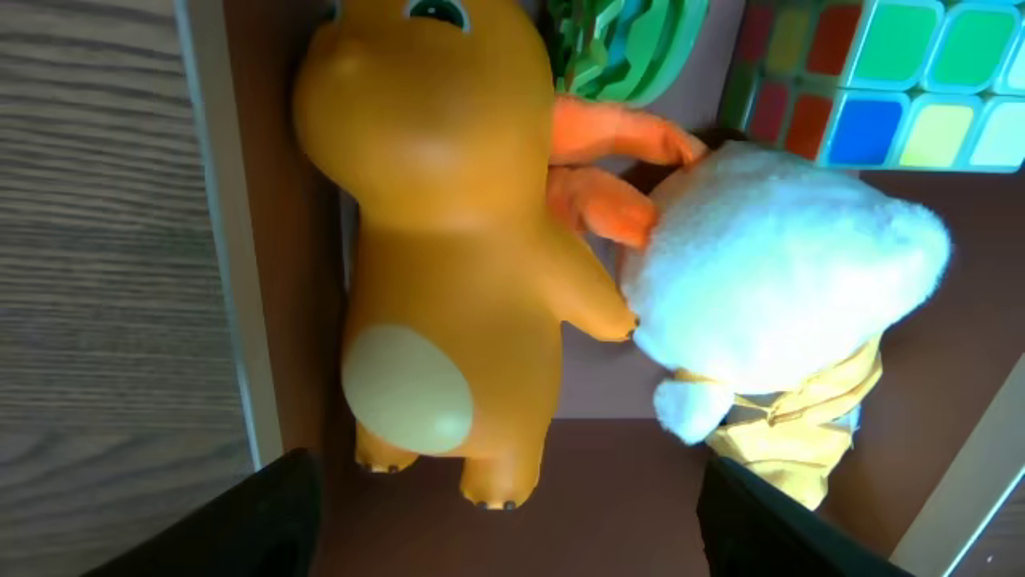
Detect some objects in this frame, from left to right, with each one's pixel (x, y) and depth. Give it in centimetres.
- orange dinosaur toy: [436, 116], 10.8 cm
- brown cardboard box: [615, 494], 19.9 cm
- green plastic toy: [628, 52], 13.2 cm
- white plush toy: [767, 282], 13.5 cm
- rubik's cube: [848, 84], 12.2 cm

